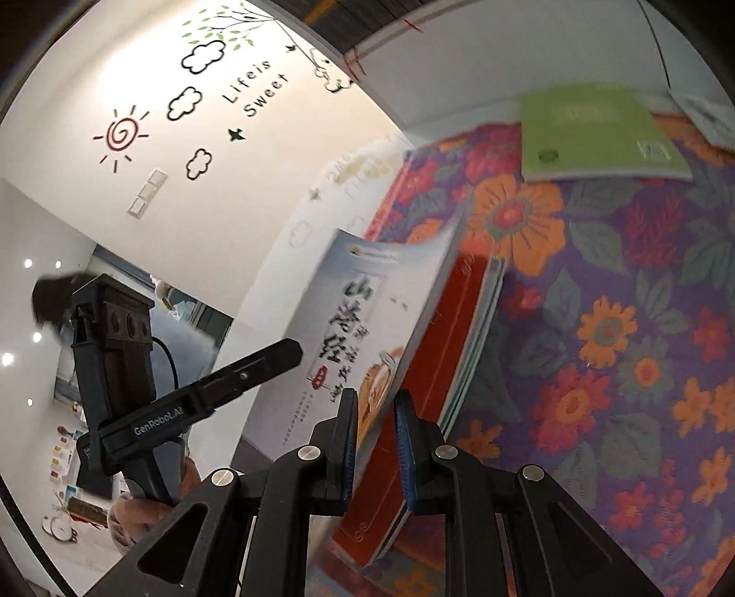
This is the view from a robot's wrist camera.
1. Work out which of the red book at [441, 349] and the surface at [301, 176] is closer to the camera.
red book at [441, 349]
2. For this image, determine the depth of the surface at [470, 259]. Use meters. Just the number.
0.176
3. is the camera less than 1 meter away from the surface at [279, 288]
yes
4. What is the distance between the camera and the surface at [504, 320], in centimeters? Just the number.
17.2
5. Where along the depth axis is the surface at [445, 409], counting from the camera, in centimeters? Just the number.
15.1
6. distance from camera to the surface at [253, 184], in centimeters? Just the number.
126.1
